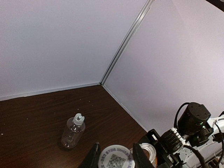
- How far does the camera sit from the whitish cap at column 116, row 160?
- 3.3 in.
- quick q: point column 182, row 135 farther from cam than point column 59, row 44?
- No.
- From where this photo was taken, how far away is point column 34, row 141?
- 13.9 in.
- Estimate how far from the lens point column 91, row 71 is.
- 31.6 in.
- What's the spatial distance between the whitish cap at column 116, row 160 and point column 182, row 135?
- 8.7 in.
